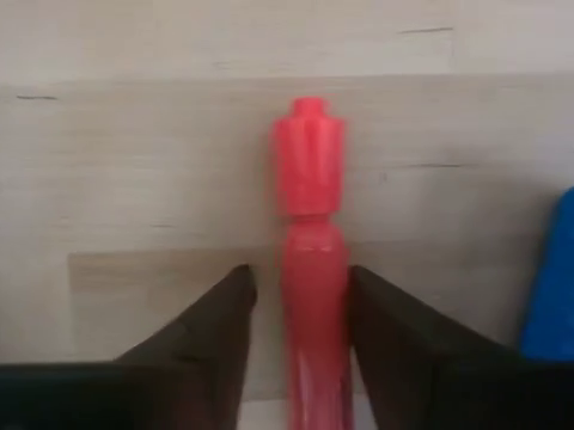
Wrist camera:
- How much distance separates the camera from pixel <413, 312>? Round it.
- Around 8 centimetres.
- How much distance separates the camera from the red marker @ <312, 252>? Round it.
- Around 9 centimetres.
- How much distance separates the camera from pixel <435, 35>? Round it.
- Around 11 centimetres.
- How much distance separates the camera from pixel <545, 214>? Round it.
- Around 11 centimetres.
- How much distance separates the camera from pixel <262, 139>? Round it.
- Around 10 centimetres.
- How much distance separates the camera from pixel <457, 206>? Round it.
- Around 11 centimetres.
